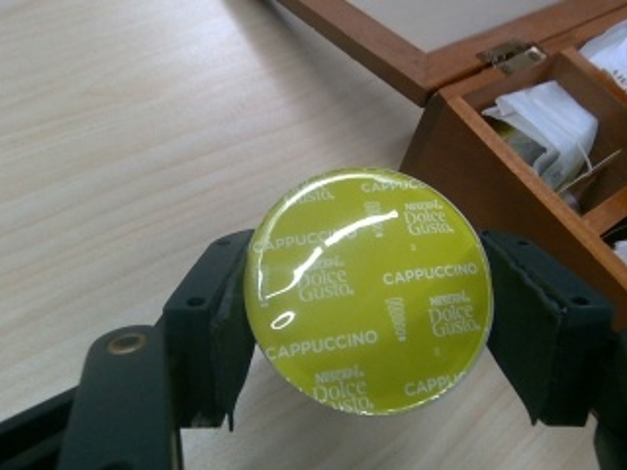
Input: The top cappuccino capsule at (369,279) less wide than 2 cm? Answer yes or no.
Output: no
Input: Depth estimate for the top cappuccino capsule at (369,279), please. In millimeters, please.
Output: 83 mm.
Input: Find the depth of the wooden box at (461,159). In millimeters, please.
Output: That's 150 mm.
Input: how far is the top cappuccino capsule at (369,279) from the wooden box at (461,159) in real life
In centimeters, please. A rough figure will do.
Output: About 8 cm, straight-line.
